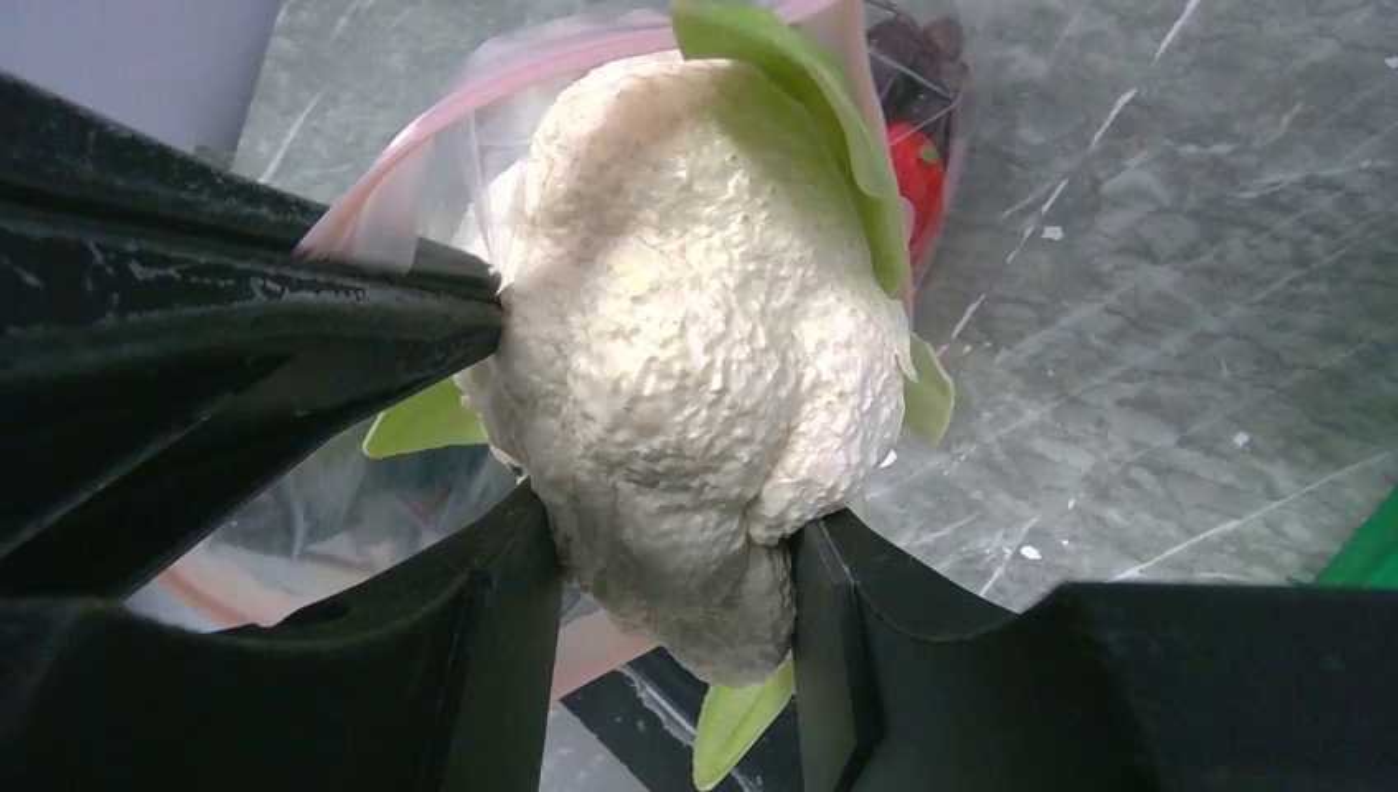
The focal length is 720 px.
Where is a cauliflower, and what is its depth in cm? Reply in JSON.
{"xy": [693, 329], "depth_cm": 9.9}
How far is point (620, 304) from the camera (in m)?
0.101
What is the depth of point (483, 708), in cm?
8.4
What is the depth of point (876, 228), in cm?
11.5
